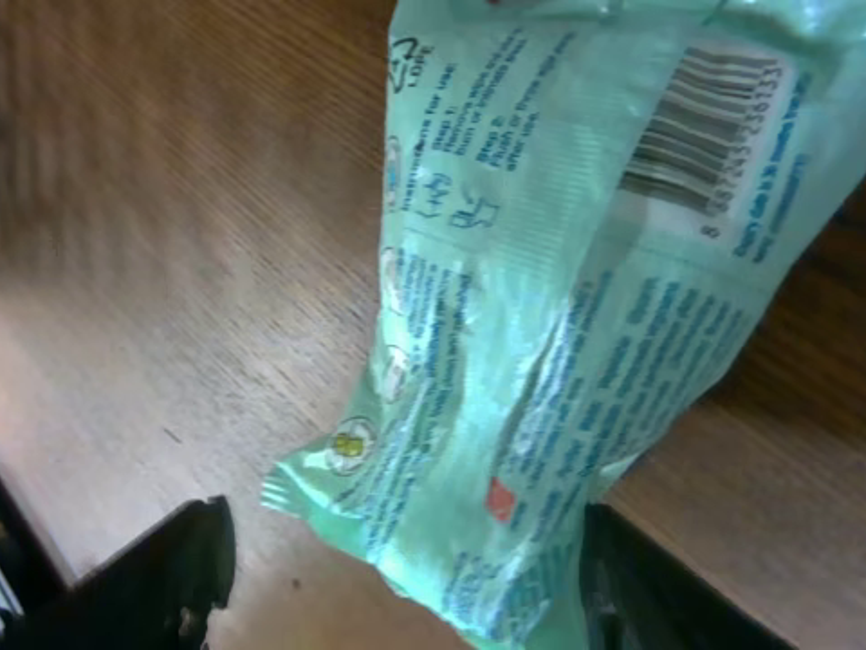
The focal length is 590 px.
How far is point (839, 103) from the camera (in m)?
0.072
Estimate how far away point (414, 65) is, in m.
0.092
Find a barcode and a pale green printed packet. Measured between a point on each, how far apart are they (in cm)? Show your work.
Barcode: at (693, 150), depth ~ 7.3 cm
Pale green printed packet: at (637, 138), depth ~ 7.5 cm
Offset across the image ~ 0.7 cm
Depth offset = 7.5 - 7.3 = 0.2 cm
Distance = sqrt(offset across the image**2 + depth offset**2) = sqrt(0.7**2 + 0.2**2) = 0.7 cm
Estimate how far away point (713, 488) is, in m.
0.108
